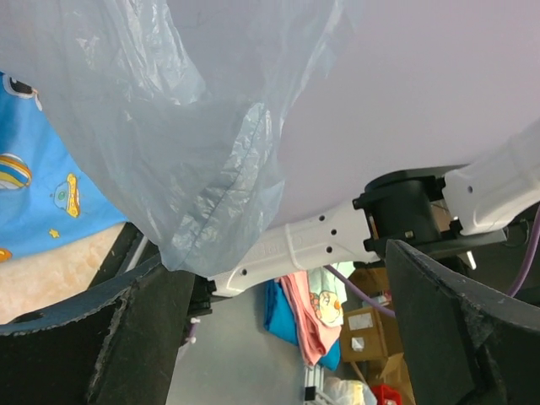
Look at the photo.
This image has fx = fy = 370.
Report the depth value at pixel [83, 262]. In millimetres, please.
474 millimetres
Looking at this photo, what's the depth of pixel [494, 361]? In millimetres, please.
66 millimetres
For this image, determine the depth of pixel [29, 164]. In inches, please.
15.4 inches
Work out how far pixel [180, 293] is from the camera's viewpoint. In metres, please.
0.129 metres
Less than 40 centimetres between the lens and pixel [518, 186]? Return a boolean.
true
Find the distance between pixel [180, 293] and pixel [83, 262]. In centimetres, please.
40.4 centimetres
